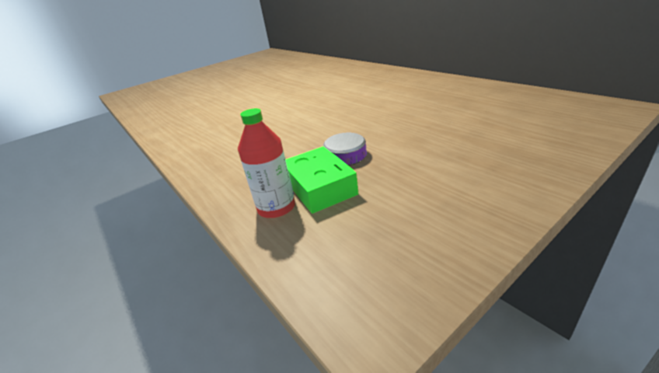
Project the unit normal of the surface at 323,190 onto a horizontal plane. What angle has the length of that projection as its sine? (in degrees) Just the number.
89
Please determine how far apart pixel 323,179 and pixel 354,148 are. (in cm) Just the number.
12.8
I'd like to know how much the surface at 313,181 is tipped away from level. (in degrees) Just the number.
0
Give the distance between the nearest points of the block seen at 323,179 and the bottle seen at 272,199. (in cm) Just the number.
0.8
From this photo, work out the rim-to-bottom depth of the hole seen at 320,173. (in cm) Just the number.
0.4
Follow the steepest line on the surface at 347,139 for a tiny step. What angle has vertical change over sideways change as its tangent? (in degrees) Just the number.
0
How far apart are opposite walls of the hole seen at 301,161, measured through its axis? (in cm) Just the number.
2.6
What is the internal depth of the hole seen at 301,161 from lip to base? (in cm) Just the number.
0.4
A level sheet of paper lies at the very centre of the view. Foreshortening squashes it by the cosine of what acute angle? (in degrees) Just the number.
57
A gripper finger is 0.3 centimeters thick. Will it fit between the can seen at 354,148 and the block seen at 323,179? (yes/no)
Yes.
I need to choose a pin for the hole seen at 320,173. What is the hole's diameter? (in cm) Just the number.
2.1
